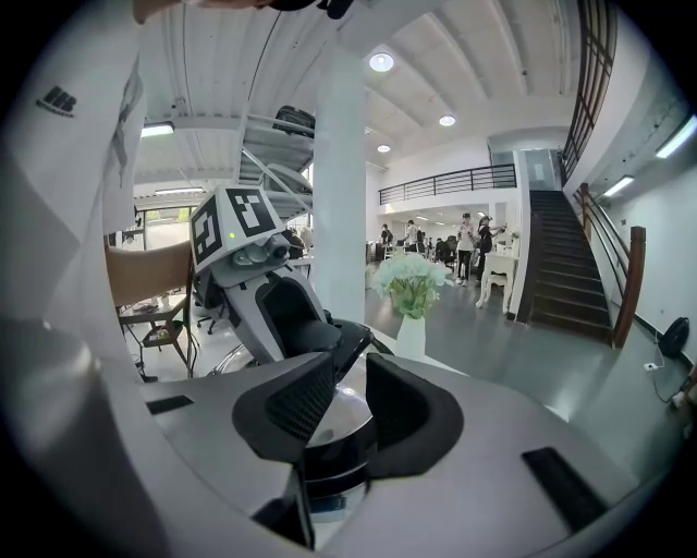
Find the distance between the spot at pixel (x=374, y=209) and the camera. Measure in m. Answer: 7.06 m.
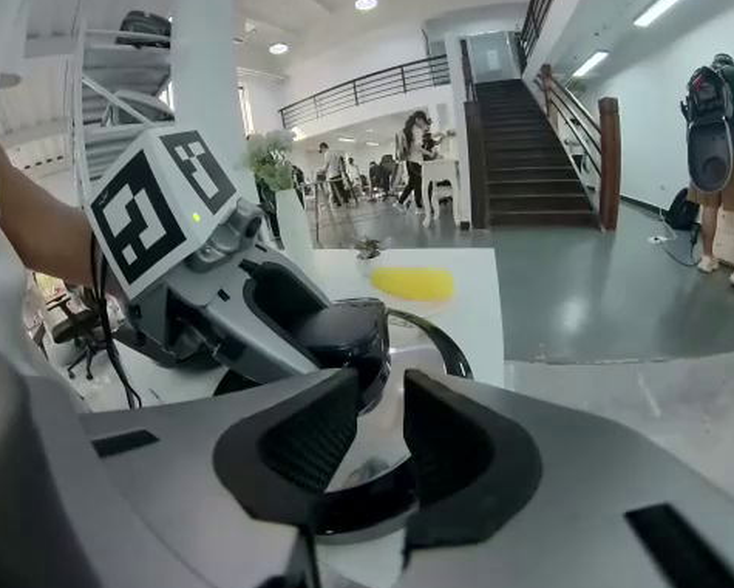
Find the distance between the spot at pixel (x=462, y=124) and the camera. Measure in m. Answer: 1.77 m.
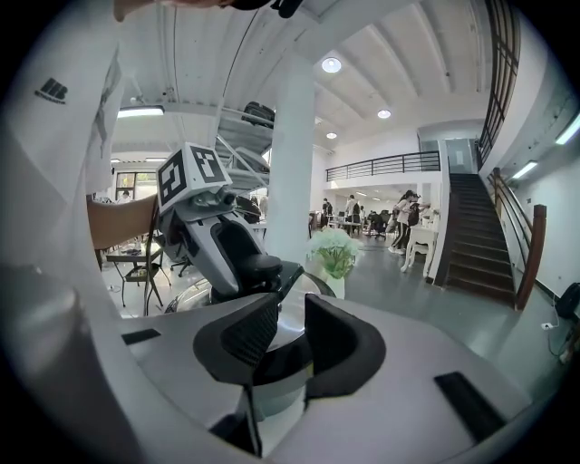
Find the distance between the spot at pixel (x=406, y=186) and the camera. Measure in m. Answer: 4.61 m.
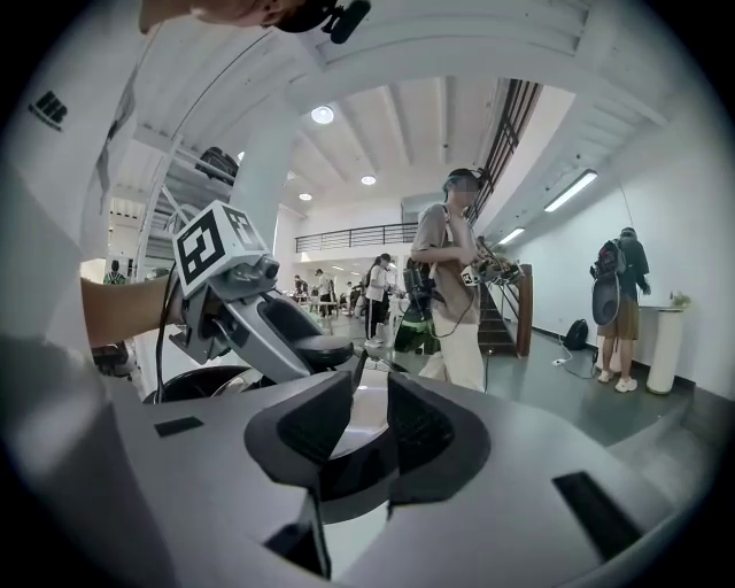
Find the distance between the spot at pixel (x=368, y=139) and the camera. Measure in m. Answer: 4.85 m.
